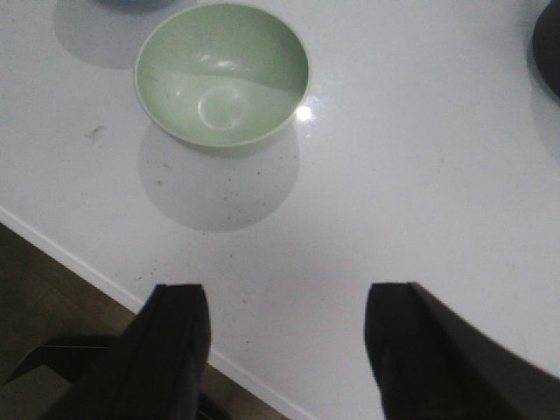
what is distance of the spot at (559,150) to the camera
37.8 centimeters.
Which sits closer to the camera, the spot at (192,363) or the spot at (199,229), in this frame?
The spot at (192,363).
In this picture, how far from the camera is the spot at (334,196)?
35.5 centimeters.
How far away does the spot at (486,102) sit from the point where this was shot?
39.3 centimeters.
